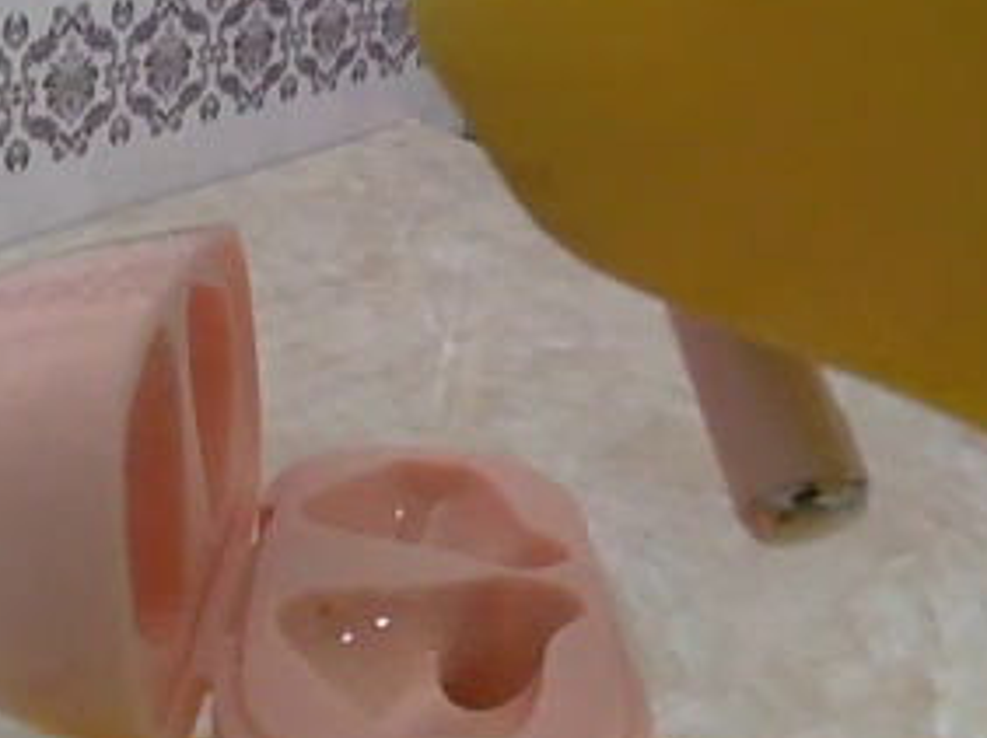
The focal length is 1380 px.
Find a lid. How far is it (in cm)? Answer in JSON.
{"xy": [64, 438], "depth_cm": 6.0}
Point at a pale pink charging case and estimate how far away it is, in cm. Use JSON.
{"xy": [393, 627], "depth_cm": 7.4}
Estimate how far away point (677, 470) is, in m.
0.520
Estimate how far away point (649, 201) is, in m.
0.048
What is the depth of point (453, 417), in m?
0.531
